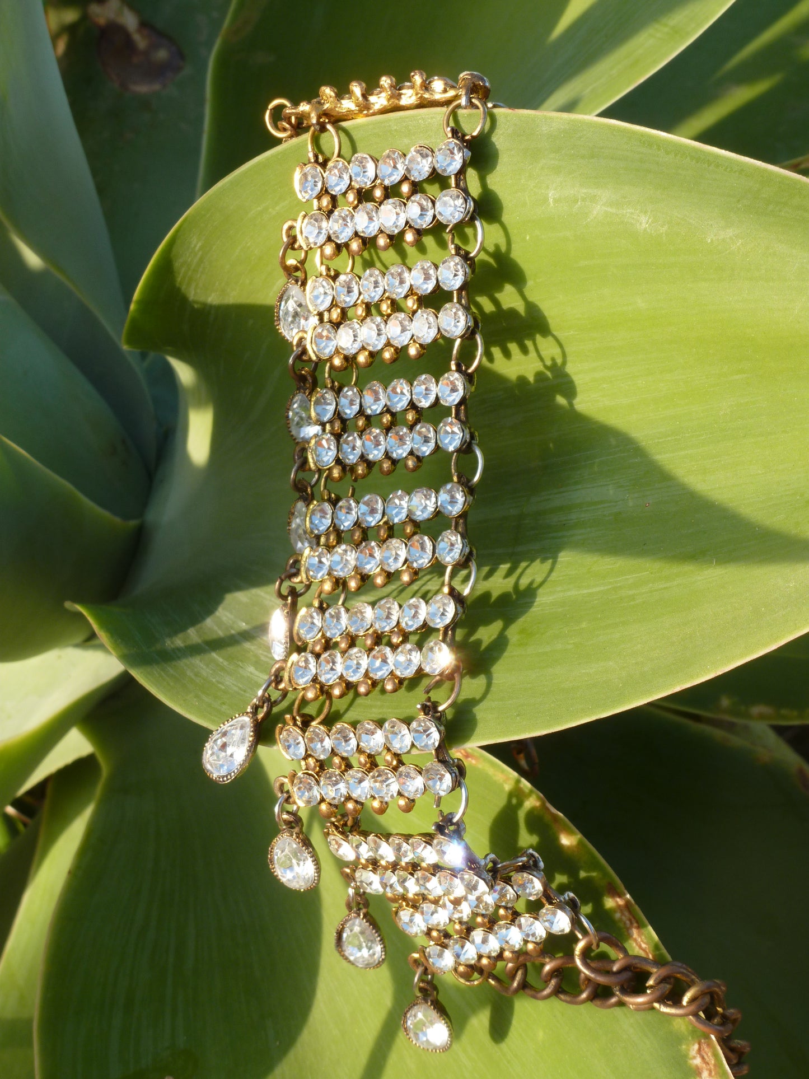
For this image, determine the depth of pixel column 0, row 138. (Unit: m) Roughly 0.245 m from the viewpoint.
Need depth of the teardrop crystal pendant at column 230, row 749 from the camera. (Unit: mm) It's 209 mm away.
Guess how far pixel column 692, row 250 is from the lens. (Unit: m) Somewhere near 0.177 m.
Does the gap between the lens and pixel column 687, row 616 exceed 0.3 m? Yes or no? No
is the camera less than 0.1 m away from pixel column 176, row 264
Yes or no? No
